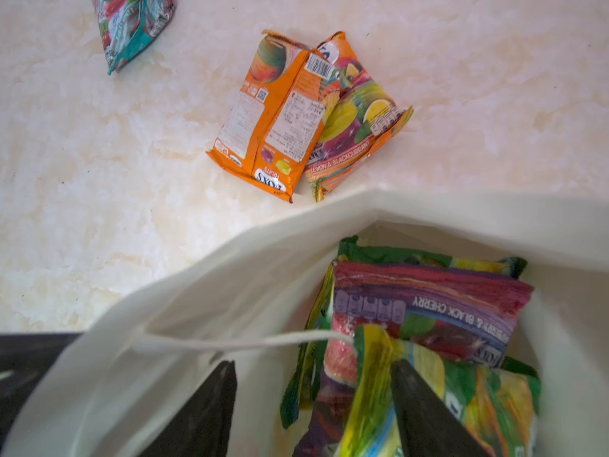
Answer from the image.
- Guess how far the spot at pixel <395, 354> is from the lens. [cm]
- About 11.0 cm
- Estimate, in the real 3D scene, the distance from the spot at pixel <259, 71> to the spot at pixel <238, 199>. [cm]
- About 14.1 cm
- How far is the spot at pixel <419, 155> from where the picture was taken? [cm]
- About 28.4 cm
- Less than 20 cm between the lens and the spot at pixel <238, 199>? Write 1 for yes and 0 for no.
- 0
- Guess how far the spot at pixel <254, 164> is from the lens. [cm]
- About 29.8 cm
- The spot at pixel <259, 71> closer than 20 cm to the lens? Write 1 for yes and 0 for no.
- 0
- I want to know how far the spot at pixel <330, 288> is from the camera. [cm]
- About 16.1 cm
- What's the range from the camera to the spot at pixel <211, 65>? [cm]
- About 34.8 cm
